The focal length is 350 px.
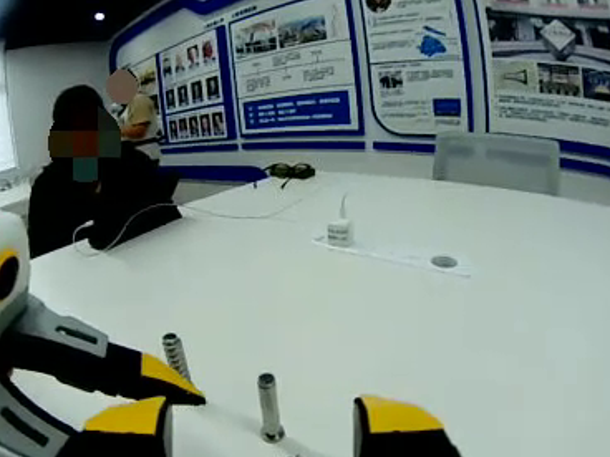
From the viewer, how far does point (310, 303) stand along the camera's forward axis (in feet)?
1.305

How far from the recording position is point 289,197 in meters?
0.895

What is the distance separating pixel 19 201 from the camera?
146.6 centimetres

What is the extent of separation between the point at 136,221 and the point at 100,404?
0.521 m

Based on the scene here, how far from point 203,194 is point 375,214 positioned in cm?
318.9

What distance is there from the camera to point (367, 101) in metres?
2.245

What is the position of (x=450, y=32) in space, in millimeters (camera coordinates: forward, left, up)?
(1743, -911, 1182)

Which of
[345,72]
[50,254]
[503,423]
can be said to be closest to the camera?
[503,423]

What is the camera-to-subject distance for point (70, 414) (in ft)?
0.707

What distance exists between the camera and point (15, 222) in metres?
0.119

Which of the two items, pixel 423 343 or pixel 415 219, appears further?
pixel 415 219

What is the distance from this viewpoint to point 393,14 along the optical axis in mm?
1894

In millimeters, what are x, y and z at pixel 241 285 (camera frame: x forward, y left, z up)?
(451, 84, -76)

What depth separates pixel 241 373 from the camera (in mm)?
285

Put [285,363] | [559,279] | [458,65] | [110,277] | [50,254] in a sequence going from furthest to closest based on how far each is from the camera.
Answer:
[458,65]
[50,254]
[110,277]
[559,279]
[285,363]

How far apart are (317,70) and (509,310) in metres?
2.384

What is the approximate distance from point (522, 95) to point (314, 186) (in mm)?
1548

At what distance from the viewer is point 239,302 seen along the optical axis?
0.407 m

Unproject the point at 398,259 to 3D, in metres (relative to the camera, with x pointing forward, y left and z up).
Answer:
(0.500, -0.139, -0.044)

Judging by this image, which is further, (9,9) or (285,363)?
(9,9)

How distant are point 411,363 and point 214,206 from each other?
2.305 ft

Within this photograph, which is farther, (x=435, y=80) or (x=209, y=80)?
(x=209, y=80)

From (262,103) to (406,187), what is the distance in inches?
83.68
